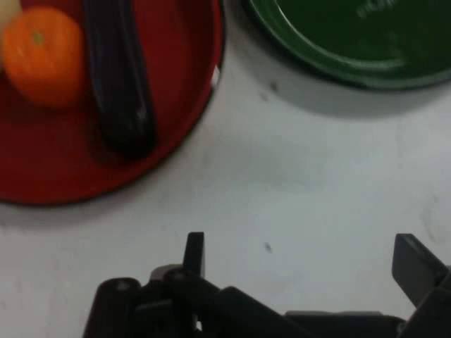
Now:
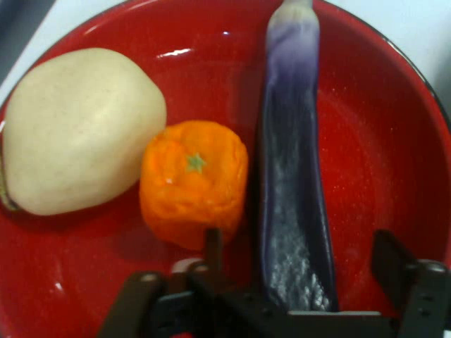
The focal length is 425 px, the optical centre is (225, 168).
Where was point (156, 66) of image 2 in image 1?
out of view
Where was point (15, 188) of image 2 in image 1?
out of view
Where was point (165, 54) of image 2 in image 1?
out of view
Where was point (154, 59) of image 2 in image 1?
out of view
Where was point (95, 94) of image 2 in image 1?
out of view
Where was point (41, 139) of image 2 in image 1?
out of view
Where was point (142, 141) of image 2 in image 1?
[6, 19]
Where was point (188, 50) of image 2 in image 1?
out of view
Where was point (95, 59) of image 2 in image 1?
out of view
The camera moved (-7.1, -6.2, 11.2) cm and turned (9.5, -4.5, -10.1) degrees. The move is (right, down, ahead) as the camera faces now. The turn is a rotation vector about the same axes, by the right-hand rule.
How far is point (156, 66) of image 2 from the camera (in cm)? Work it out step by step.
In image 1: out of view, so can't triangulate
Estimated depth ~ 27.0 cm
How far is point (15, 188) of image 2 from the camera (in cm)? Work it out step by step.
In image 1: out of view, so can't triangulate
Estimated depth ~ 20.7 cm
